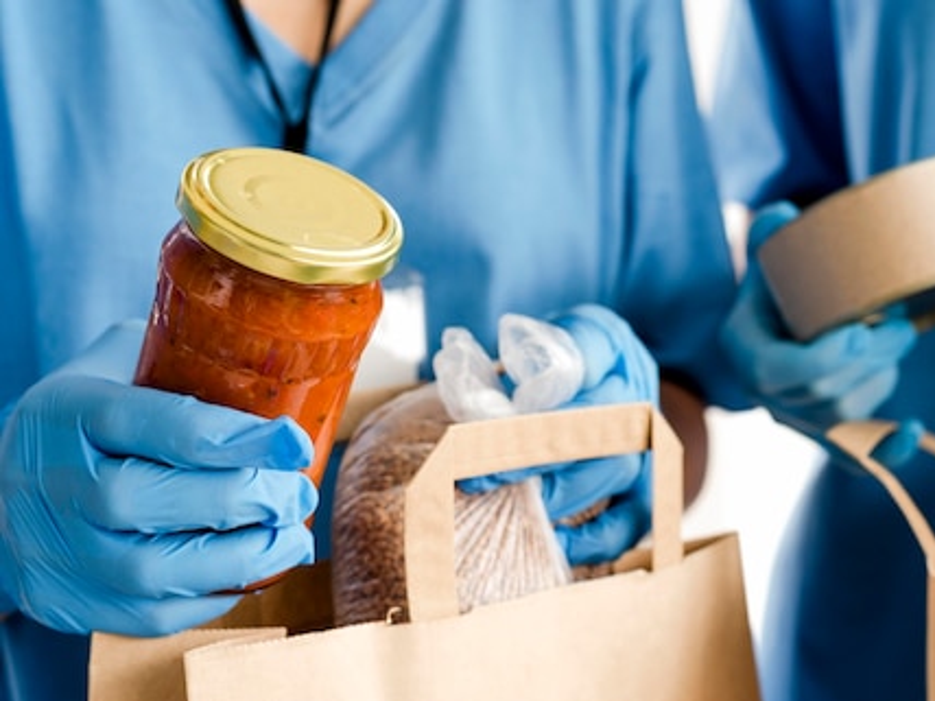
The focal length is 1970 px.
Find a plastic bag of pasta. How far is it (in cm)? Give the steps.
Position in the image: (479, 520)
Endpoints: (363, 621), (542, 322)
Size in pixels = sqrt((542 - 363)^2 + (621 - 322)^2) = 348 px
Actual size ≈ 13.0 cm
Distance from the camera = focal length * actual size / size in pixels = 1970 * 13.0 / 348 = 73.6 cm
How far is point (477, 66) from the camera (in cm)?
85.8
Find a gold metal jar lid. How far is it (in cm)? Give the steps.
Position in the image: (289, 217)
Endpoints: (182, 184), (398, 250)
Size in pixels = sqrt((398 - 182)^2 + (250 - 184)^2) = 226 px
Actual size ≈ 7.0 cm
Distance from the camera = focal length * actual size / size in pixels = 1970 * 7.0 / 226 = 61.0 cm
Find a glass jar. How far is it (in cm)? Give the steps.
Position in the image: (269, 289)
Endpoints: (247, 411), (291, 153)
Size in pixels = sqrt((291 - 247)^2 + (411 - 153)^2) = 262 px
Actual size ≈ 8.2 cm
Distance from the camera = focal length * actual size / size in pixels = 1970 * 8.2 / 262 = 61.7 cm
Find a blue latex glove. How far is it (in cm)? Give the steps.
Position in the image: (818, 361)
Endpoints: (741, 282), (912, 455)
Size in pixels = sqrt((912 - 741)^2 + (455 - 282)^2) = 243 px
Actual size ≈ 11.2 cm
Distance from the camera = focal length * actual size / size in pixels = 1970 * 11.2 / 243 = 90.8 cm
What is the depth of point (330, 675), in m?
0.668
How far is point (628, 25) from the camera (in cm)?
89.6
